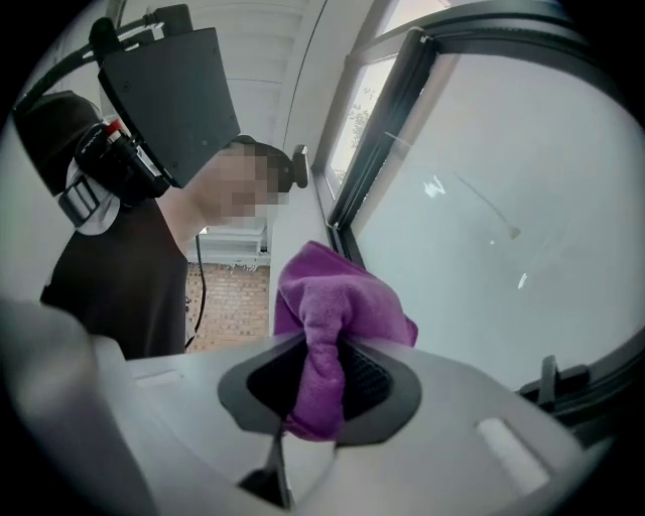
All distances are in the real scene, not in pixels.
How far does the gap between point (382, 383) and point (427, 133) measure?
0.563 m

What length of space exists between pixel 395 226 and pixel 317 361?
1.579 ft

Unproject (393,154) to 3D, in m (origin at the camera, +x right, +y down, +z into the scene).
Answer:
(0.248, -0.360, 0.454)

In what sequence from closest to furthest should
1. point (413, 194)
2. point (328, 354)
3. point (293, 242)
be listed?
1. point (328, 354)
2. point (413, 194)
3. point (293, 242)

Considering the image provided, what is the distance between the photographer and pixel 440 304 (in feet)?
1.008

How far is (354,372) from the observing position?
0.242 feet

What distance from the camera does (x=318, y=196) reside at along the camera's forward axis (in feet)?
3.283

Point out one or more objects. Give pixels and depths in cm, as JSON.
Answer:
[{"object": "cloth", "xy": [328, 311], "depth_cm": 9.2}]

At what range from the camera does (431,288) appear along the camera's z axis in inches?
13.24

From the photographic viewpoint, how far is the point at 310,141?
1.102 meters

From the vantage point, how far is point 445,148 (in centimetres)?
28.0

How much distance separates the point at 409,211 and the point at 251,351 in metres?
0.489

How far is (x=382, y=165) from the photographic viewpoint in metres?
0.510

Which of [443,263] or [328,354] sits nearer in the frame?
[328,354]

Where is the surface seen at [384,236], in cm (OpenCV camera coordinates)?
(21.5, -7.0, 51.4)

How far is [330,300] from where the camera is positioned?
9.5 centimetres

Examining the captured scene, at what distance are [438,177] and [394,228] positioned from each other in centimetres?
20.3

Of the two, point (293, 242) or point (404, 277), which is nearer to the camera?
point (404, 277)
